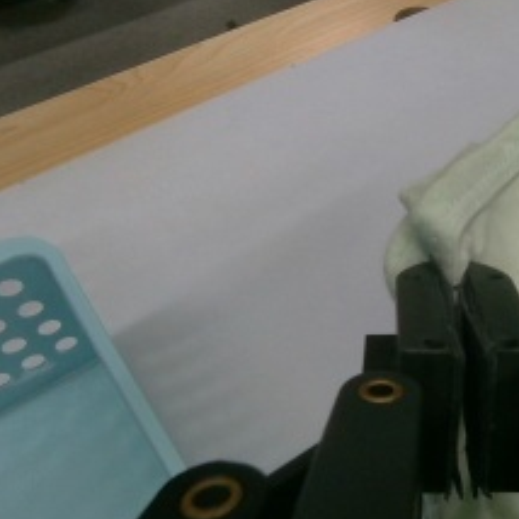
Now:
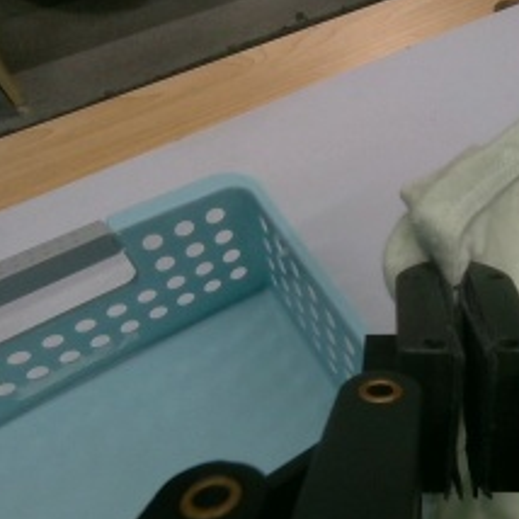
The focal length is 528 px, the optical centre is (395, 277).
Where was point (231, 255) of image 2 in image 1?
[49, 327]
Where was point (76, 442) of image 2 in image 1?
out of view
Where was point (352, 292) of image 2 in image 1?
[212, 352]
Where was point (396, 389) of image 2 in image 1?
on the gripper
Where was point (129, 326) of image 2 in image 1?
out of view
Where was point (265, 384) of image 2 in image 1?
[99, 474]
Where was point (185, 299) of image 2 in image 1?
out of view
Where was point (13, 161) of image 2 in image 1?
out of view
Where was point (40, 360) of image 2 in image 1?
out of view
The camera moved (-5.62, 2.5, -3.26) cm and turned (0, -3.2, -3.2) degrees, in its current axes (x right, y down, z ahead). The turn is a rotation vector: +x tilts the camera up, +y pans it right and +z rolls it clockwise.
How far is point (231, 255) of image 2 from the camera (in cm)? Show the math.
Match in image 1: (49, 327)
Lens distortion: small
With the camera's turn undone = (49, 327) rotated by (0, 3.2, 3.2) degrees = (88, 307)
Shift in x = 88 − 231 = -143 px
Pixels from centre = 88 − 395 = -307 px
Depth = (focal length × move right − pixels from centre × move ahead) / shift = (528 × (-5.62) − (-307) × (-3.26)) / (-143) = (-2967.36 − 1000.82) / (-143) = -3968.18 / (-143) = 27.7 cm
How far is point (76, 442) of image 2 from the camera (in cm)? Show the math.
Match in image 1: out of view, so can't triangulate
Estimated depth ≈ 25.2 cm
